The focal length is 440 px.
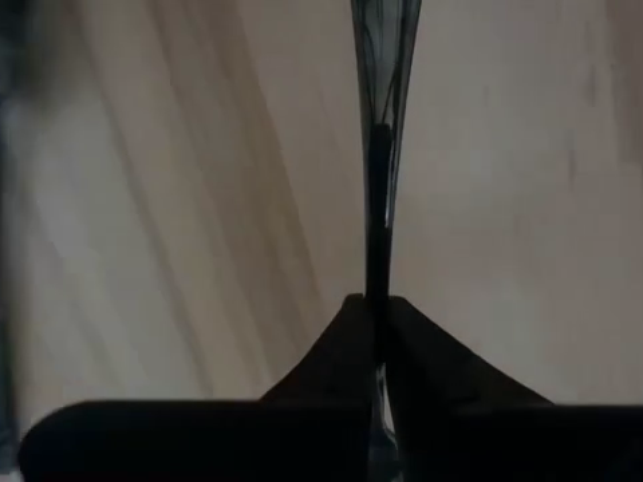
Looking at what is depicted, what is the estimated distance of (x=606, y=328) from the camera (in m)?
0.145

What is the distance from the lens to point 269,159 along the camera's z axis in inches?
5.66

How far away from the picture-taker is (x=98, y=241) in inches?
6.05

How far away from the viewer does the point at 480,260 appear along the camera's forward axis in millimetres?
144

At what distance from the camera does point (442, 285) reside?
0.481ft

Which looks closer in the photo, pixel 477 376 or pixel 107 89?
pixel 477 376

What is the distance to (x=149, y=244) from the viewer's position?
0.152 metres

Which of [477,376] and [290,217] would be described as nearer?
[477,376]

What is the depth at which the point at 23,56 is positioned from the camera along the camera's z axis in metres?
0.134

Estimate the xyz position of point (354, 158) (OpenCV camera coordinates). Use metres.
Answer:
(0.011, -0.027, 0.141)

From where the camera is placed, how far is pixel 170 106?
0.143 m

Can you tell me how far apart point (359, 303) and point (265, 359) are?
69 millimetres

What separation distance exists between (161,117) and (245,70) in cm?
3.2

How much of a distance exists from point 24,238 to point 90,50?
6.9 centimetres

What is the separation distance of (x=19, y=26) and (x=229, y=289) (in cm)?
10.1

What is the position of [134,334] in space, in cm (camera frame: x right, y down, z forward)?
(-6.7, 3.4, 15.9)

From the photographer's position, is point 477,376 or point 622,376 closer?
point 477,376

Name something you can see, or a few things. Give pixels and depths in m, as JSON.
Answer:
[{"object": "dark metal fork", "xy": [379, 147], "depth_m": 0.099}]
